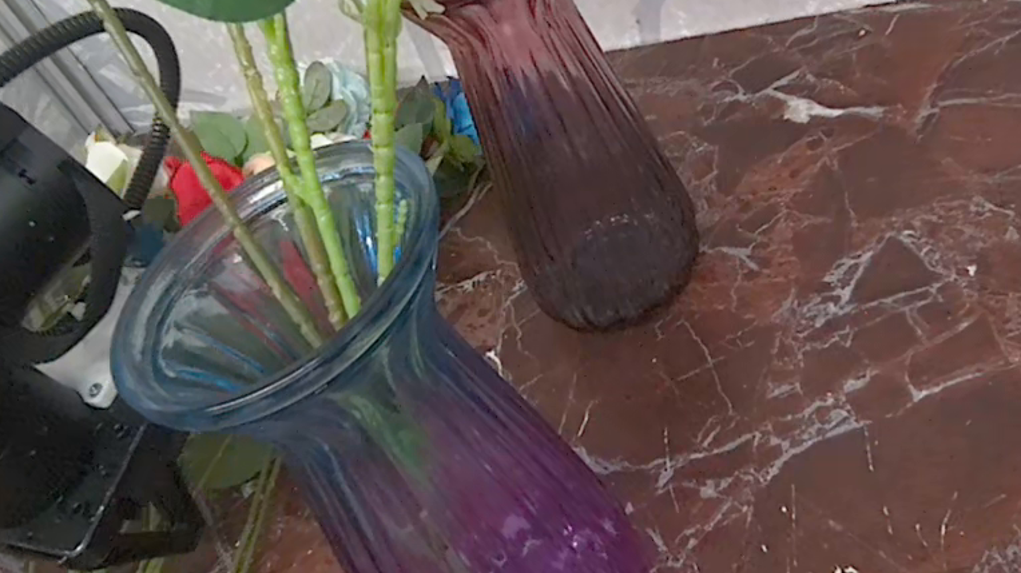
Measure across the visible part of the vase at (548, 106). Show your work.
Real size: about 7.4 cm
Edges: (478, 134), (618, 79)
Size in pixels = sqrt((618 - 478)^2 + (134 - 79)^2) = 150 px
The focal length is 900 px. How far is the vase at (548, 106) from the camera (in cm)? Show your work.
Depth = focal length * real size / size in pixels = 900 * 7.4 / 150 = 44.4 cm
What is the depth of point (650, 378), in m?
0.47
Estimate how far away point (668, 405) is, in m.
0.46
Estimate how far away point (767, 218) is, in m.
0.53
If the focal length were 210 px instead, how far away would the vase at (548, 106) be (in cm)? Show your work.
Depth = focal length * real size / size in pixels = 210 * 7.4 / 150 = 10.4 cm
